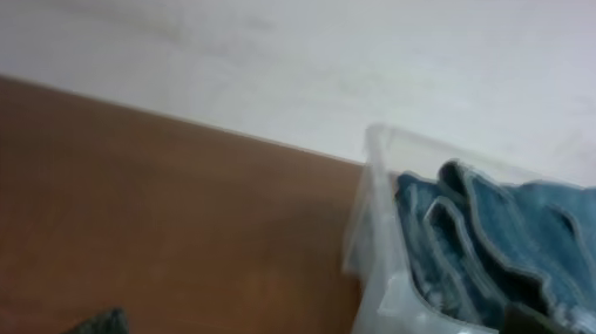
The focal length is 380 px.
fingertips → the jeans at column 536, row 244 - 29 centimetres
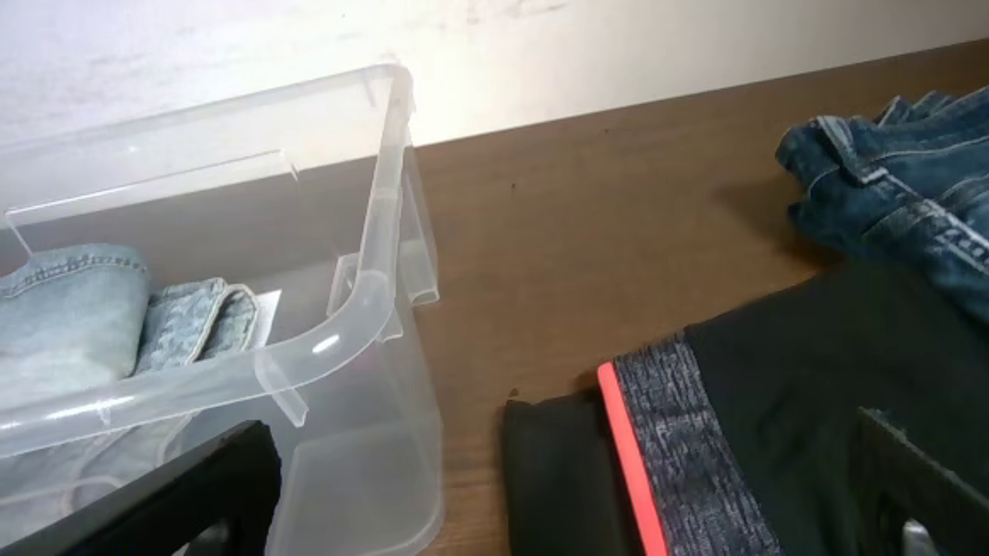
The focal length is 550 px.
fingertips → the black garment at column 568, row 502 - 16 centimetres
